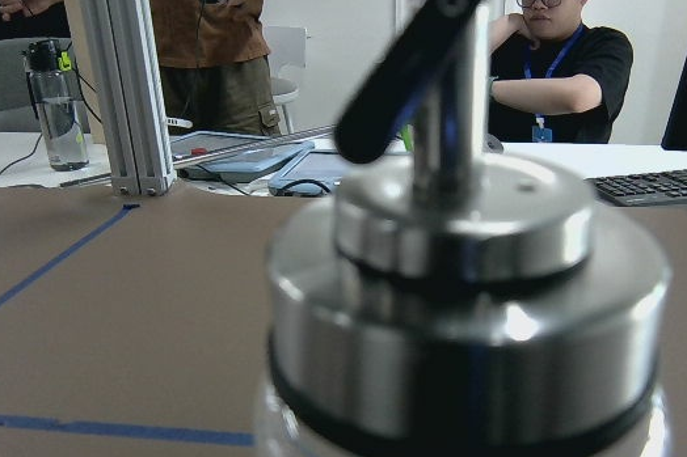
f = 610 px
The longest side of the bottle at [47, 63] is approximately 0.23 meters.
